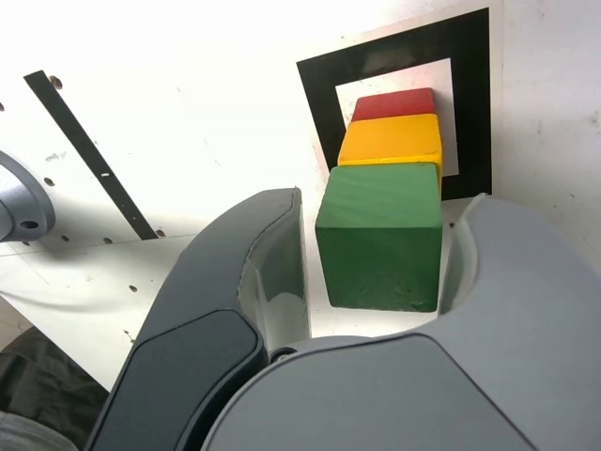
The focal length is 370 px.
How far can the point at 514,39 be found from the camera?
0.17 metres

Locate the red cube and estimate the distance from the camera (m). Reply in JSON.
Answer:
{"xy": [394, 101], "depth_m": 0.192}

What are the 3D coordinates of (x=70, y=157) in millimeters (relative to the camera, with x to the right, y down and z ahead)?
(-180, -55, 289)

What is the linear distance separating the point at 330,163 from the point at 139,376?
0.20 metres

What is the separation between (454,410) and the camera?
0.164ft

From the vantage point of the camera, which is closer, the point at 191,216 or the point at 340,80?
the point at 340,80

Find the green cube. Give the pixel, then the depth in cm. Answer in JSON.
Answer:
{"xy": [379, 236], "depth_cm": 11.0}

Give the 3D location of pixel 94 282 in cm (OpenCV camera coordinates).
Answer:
(-22.2, 6.1, 39.7)

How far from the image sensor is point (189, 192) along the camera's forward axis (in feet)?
0.93

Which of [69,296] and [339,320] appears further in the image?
[69,296]

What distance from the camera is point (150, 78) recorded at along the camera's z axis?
0.759ft

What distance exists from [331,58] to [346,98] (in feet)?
0.08

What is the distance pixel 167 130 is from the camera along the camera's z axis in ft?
0.83

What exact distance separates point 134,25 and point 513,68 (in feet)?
0.69

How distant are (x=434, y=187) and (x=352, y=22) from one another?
4.51 inches

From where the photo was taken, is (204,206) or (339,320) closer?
(204,206)

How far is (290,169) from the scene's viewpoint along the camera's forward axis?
250 millimetres

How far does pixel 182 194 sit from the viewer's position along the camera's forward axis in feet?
0.94

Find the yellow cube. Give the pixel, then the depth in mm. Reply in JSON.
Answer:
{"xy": [389, 141], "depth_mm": 153}

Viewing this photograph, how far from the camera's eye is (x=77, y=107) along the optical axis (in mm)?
258
